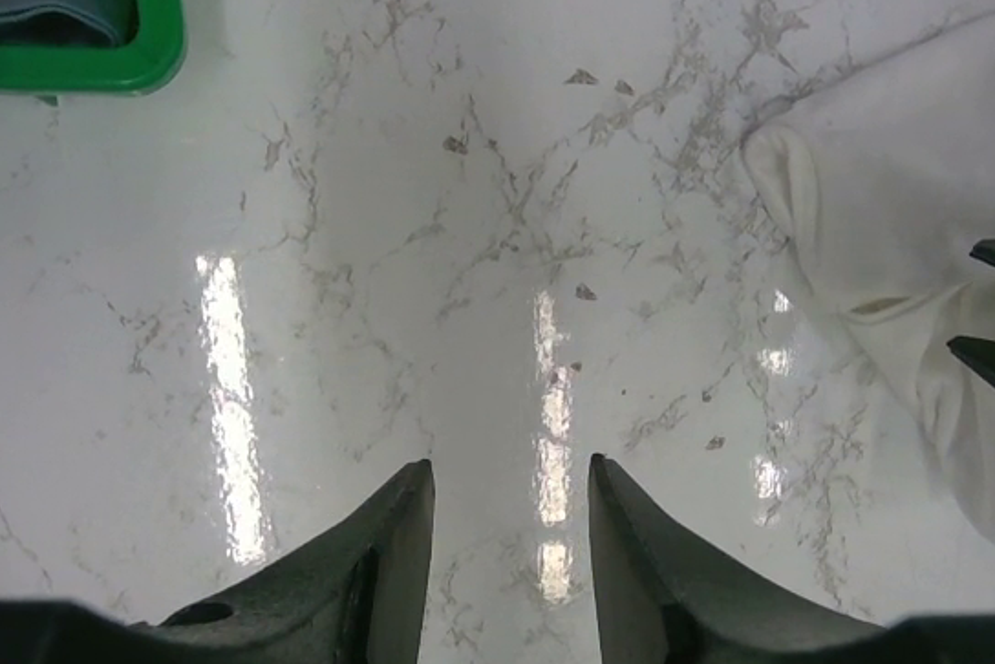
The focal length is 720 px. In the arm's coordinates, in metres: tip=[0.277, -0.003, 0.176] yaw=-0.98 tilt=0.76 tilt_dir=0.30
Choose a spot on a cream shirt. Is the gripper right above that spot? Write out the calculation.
Cream shirt: pixel (944, 198)
Going straight down, the gripper lands at: (411, 365)
Offset right in the image ≈ 0.225 m
Offset up in the image ≈ 0.070 m
Image right, in the arm's axes = (cos(yaw), sin(yaw)) = (cos(-0.98), sin(-0.98)) = (0.557, -0.830)
Image up, in the arm's axes = (-sin(yaw), cos(yaw)) = (0.830, 0.557)
Move = offset right · image right + offset up · image up = 0.225 · (0.557, -0.830) + 0.070 · (0.830, 0.557) = (0.183, -0.148) m
Goal = tip + move = (0.277, -0.003) + (0.183, -0.148) = (0.460, -0.151) m
Length of the move = √(0.183² + (-0.148)²) = 0.235 m
Lined up (within 0.02 m)? 0.235 ≥ 0.02, so no
